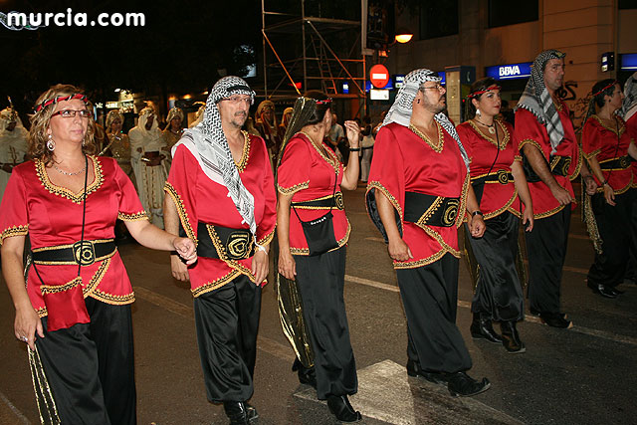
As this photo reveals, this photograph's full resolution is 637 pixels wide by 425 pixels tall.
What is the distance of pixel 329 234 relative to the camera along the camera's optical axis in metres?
4.39

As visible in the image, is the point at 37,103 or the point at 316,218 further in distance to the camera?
the point at 316,218

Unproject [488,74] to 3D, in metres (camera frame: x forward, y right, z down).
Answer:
(23.16, 5.91, -4.82)

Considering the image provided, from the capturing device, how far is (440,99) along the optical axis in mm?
4426

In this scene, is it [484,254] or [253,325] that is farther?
[484,254]

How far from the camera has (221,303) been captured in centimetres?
398

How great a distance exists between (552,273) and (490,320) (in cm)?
75

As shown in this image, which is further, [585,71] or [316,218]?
[585,71]

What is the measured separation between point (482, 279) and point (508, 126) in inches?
51.4

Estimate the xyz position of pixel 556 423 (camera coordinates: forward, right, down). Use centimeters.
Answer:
(401, 144, 127)

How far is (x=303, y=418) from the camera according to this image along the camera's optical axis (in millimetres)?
4281

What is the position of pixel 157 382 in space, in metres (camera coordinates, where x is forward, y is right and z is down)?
(5.00, -1.21, 1.28)

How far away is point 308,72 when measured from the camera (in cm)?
2392

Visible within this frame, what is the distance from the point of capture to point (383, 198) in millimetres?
4355

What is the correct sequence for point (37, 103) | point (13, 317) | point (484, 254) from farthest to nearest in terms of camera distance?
point (13, 317) → point (484, 254) → point (37, 103)

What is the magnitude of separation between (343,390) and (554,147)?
3.12 meters

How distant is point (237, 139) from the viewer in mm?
4137

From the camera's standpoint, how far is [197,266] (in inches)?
158

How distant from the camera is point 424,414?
13.8 feet

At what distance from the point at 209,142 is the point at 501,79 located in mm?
20676

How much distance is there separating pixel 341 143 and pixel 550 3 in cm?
773

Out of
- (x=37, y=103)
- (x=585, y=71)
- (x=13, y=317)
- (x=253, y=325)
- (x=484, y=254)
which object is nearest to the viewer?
(x=37, y=103)

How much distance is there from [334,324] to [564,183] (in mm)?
2909
